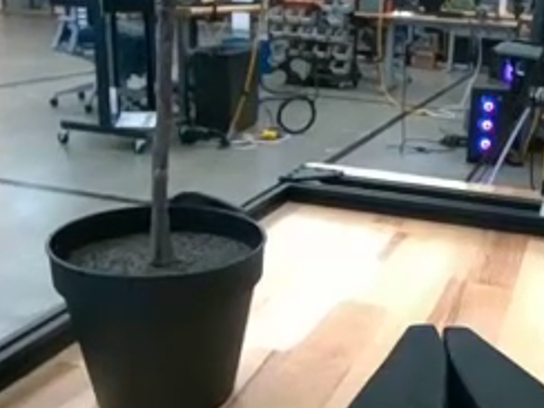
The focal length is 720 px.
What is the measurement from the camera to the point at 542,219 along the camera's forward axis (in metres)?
0.667

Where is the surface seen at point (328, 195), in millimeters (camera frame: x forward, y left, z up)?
(752, -61, 9)

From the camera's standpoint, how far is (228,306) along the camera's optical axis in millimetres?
414

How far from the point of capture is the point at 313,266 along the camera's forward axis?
0.589 metres

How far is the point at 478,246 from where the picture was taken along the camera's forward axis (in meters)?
0.619

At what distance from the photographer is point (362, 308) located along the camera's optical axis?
521 mm

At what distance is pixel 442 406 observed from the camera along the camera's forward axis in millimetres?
76

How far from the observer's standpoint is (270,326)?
50.3 cm

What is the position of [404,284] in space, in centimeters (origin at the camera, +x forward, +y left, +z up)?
(55.3, -10.4, -6.3)

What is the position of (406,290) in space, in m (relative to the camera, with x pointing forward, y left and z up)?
(0.545, -0.105, -0.067)

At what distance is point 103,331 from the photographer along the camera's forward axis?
40.6cm

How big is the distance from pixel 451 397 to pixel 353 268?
50.4 centimetres

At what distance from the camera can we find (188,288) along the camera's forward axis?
0.402 metres
